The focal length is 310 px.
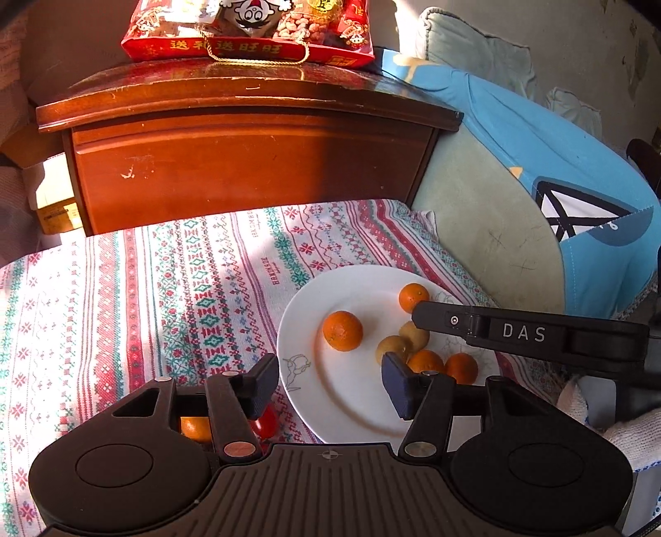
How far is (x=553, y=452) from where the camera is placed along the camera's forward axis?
0.047 metres

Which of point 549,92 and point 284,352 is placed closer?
point 284,352

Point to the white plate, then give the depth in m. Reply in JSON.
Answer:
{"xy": [355, 417], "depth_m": 0.211}

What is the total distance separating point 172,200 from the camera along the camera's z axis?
299 millimetres

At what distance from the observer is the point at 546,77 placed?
63.8cm

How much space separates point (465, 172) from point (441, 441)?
38.1cm

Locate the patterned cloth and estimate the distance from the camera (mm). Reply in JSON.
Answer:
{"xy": [123, 310], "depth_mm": 229}

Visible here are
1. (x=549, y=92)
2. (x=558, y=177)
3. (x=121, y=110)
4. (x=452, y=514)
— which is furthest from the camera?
(x=549, y=92)

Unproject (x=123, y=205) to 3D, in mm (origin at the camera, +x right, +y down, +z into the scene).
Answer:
(-229, -88, 275)

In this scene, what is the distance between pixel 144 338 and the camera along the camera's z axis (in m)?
0.216

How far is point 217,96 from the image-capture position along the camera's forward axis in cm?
22.7

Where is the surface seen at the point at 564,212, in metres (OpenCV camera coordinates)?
(0.235, -0.073, 0.241)

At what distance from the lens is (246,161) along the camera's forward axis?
30.5cm

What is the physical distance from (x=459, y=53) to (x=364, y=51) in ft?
0.778

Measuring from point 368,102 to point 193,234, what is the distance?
0.235 m

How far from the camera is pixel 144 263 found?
0.872 feet

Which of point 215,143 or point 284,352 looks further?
point 215,143

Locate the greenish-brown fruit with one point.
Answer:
(391, 348)

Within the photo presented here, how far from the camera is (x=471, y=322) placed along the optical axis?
150 millimetres

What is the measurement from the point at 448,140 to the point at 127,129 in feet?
1.296
